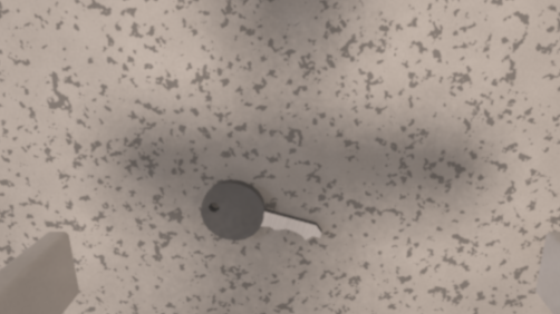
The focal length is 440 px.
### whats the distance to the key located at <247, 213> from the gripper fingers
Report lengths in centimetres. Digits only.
8.0

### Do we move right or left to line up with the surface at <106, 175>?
left

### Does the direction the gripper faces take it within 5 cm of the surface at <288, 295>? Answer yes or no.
No.

